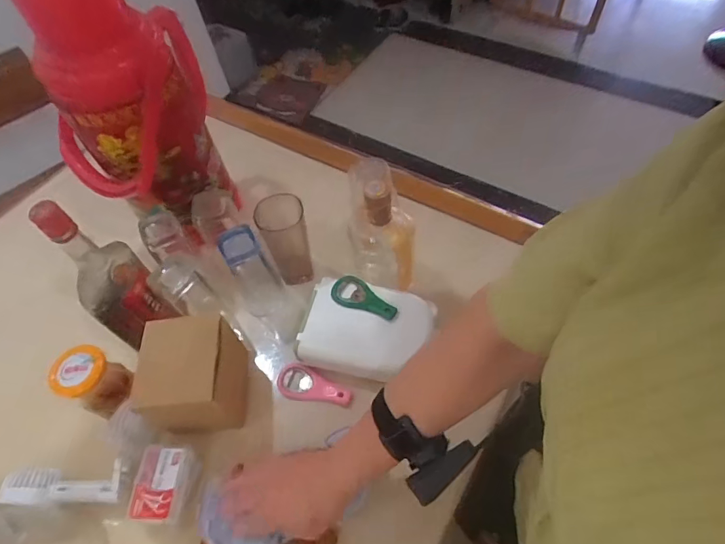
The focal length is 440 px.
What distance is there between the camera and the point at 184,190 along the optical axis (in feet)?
2.08

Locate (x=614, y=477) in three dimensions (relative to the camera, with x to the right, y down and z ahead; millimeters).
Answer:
(137, 112, 241)

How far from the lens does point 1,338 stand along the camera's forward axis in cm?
80.8

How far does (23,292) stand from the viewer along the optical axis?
2.722 feet

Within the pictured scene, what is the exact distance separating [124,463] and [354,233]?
39.5 centimetres

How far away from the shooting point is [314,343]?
57.0 cm

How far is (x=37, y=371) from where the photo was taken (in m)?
0.84

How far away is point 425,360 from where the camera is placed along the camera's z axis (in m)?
0.39

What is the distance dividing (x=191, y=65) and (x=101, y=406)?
45.4 centimetres

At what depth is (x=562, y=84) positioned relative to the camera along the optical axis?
2348mm

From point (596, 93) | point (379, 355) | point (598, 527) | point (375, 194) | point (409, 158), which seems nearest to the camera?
point (598, 527)

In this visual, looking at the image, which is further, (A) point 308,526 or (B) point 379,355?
(B) point 379,355

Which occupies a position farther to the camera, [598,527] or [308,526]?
[308,526]

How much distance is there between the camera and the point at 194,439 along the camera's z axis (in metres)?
0.55

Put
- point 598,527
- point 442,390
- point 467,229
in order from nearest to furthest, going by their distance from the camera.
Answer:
point 598,527, point 442,390, point 467,229

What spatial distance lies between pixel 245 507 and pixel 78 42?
0.53 meters

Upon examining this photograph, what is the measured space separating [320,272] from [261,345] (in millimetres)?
146

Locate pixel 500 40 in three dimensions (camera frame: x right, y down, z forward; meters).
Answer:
(0.746, -1.252, 2.382)

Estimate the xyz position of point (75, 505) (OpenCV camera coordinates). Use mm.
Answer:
(-326, 264, 502)

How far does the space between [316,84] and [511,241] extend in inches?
76.05

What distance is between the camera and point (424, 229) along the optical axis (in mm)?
706

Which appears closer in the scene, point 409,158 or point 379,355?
point 379,355

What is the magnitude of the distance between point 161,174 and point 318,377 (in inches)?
13.69
